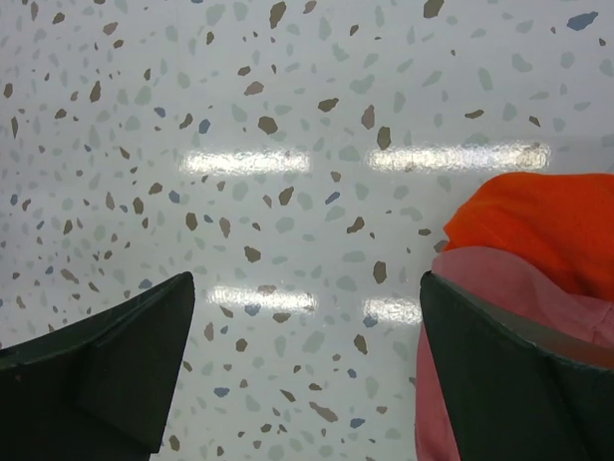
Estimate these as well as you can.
Tell me the distance from the viewpoint to point (460,320). Report lengths in centimeters. Answer in a sentence.

The camera is 10.9 centimetres from point (460,320).

In this image, which is closer: point (23,335) or point (179,234)? Answer in a sentence.

Point (179,234) is the nearer one.

Compute the depth of point (456,208) in camera coordinates. Report lengths in centimeters. Answer in a sentence.

It's roughly 33.1 centimetres from the lens.

does the camera sit more than 90 centimetres from point (268,247)
(Y/N)

N

Estimate how far from the lens point (384,130) is. Report lengths in centimeters. Tell me briefly.

Looks like 34.5 centimetres.

Could you estimate how far point (78,48) is from the camera in centimeters? Tell me briefly.

About 44.6 centimetres.

